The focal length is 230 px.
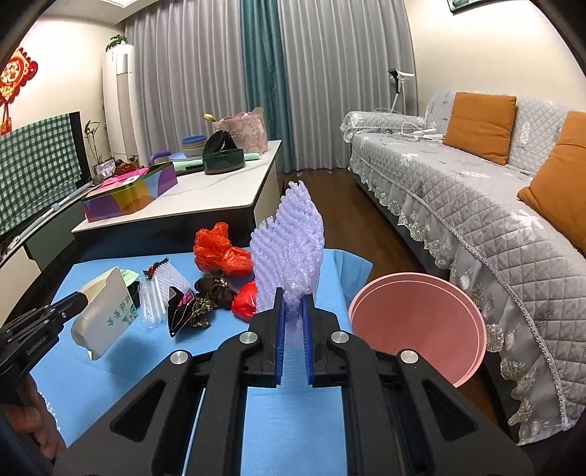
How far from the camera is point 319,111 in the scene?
6.181 ft

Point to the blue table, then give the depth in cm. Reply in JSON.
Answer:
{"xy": [293, 420], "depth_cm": 17.4}

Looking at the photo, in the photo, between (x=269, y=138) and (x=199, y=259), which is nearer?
(x=199, y=259)

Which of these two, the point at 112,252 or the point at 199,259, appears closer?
the point at 199,259

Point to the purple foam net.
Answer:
(289, 249)

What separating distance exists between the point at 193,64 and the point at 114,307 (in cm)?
241.4

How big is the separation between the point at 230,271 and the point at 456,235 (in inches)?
22.20

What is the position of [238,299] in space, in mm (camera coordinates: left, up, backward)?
(75, -81, -296)

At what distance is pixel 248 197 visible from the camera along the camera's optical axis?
433mm

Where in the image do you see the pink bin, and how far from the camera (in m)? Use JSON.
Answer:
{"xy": [417, 322], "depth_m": 0.408}

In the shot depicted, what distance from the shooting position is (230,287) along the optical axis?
13.12 inches

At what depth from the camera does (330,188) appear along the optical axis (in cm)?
169.7

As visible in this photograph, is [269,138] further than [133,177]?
Yes

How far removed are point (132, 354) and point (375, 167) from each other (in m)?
1.238

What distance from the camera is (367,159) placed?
1.208 meters

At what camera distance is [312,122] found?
6.381 feet

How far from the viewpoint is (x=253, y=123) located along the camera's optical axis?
83.6 cm

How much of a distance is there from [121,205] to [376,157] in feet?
3.686

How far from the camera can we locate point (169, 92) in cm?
168.0

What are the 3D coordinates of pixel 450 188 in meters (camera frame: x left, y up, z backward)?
(-0.442, 0.147, -0.506)
